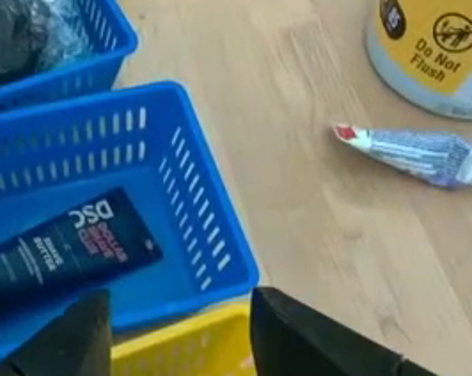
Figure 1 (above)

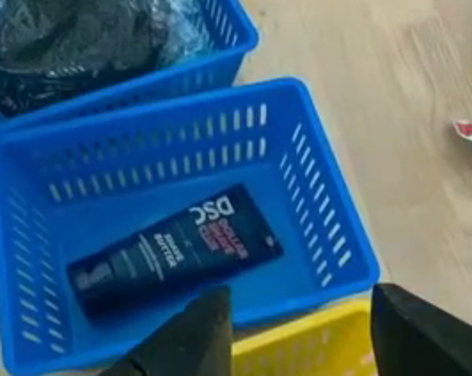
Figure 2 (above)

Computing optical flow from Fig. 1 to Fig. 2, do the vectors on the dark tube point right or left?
right

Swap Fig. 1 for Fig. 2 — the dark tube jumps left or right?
right

